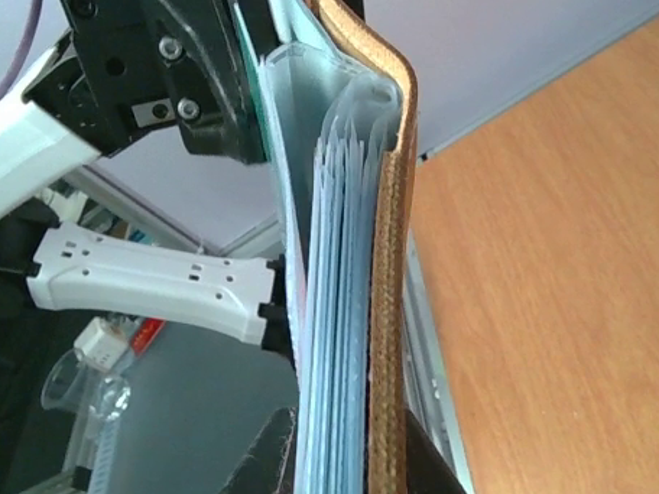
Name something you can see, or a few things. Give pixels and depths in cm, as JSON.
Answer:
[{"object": "tan-brown stitched cover", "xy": [386, 254], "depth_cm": 7.5}]

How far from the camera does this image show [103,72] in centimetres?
20.2

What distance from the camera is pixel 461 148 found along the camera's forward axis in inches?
26.51

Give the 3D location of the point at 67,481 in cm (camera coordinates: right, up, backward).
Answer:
(-36.2, -32.4, -79.0)

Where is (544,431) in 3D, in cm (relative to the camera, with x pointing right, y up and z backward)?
(16.6, -14.2, -43.8)

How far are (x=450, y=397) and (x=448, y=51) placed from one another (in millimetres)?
412

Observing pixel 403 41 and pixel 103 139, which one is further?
pixel 403 41

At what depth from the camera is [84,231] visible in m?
0.48

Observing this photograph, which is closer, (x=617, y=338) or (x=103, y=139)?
(x=103, y=139)

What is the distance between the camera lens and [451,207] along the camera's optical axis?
24.82 inches

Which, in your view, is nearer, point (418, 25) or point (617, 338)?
point (617, 338)

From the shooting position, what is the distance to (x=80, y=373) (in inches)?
31.50

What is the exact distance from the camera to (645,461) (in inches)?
15.05

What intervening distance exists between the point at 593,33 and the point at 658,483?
20.45 inches

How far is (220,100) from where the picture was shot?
0.491ft

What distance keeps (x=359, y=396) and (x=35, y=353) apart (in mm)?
3600

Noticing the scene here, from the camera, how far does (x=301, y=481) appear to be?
0.07m

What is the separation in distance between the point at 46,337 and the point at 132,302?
315.2 centimetres
